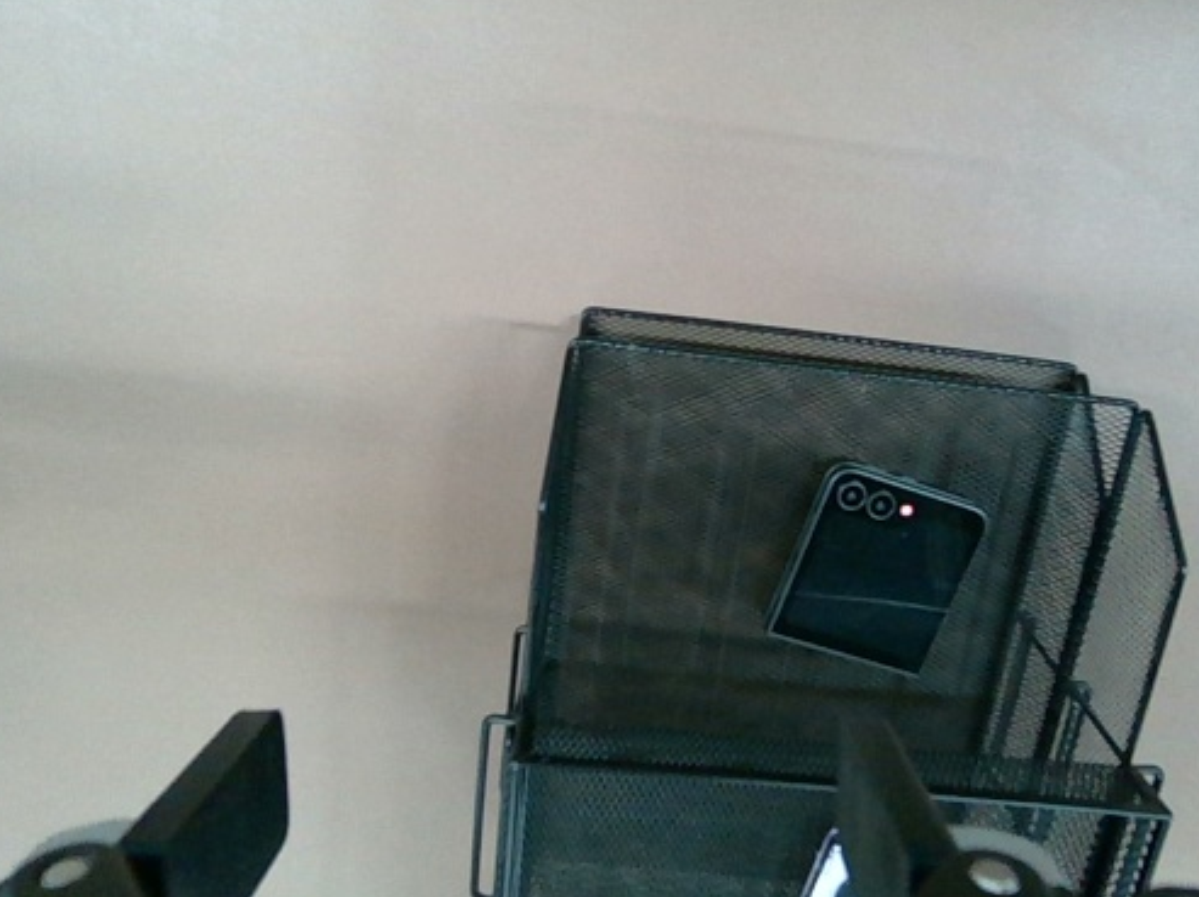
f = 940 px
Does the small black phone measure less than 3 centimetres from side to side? No.
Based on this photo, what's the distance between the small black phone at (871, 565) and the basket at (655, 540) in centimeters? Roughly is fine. 12 centimetres.
